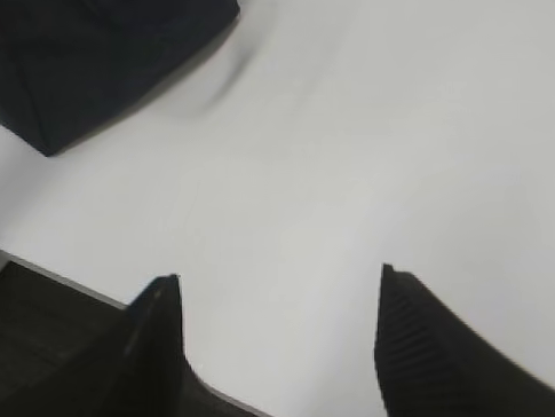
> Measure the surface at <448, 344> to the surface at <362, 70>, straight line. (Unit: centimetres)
45.0 centimetres
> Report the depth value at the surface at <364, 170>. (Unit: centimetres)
44.5 centimetres
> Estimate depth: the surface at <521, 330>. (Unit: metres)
0.367 metres
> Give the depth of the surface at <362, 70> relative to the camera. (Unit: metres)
0.511 metres
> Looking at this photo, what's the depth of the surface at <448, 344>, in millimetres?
89 millimetres
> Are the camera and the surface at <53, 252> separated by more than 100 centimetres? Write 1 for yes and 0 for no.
0
